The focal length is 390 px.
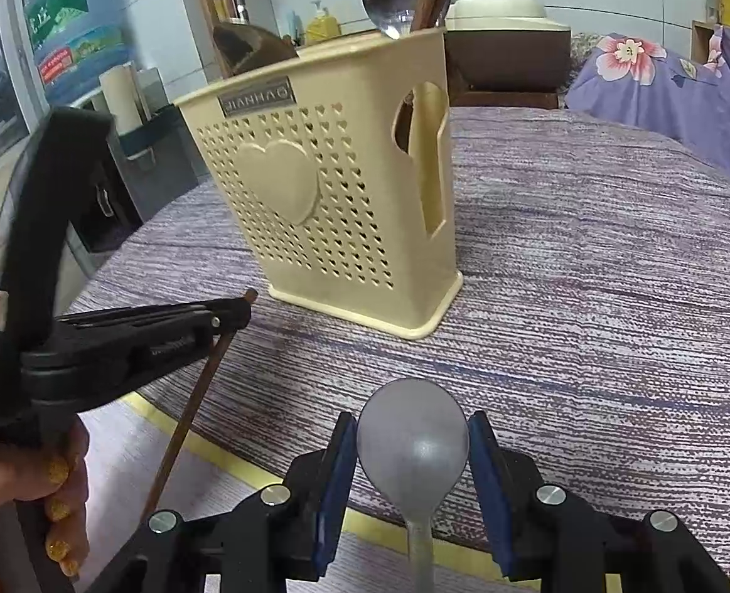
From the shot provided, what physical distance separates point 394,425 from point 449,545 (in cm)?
6.5

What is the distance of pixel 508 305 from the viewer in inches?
8.52

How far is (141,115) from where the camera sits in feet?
2.366

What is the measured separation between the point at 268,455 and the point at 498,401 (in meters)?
0.118

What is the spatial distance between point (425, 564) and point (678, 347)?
0.575 feet

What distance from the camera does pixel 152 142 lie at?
2.525 feet

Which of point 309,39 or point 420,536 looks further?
point 309,39

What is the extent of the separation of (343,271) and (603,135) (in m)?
0.379

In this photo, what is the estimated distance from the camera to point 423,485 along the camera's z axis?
0.347ft

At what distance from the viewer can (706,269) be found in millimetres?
190

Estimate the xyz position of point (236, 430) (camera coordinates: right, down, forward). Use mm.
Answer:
(-73, 73, 198)

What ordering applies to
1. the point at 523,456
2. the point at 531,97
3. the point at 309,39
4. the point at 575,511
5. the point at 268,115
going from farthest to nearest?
the point at 309,39, the point at 531,97, the point at 268,115, the point at 523,456, the point at 575,511

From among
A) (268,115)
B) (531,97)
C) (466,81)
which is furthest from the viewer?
(466,81)

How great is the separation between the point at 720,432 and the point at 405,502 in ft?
0.507

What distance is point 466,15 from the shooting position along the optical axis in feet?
1.727

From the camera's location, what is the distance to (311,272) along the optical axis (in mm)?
232

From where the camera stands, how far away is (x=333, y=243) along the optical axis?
0.200m

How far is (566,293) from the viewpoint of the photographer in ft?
0.686

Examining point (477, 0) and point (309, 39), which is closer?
point (477, 0)

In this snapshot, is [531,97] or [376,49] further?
[531,97]

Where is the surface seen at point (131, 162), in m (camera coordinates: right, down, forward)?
(-0.592, -0.341, 0.798)

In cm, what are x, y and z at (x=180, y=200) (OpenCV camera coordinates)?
(-27.4, -14.3, 51.2)

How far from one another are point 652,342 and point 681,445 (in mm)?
65
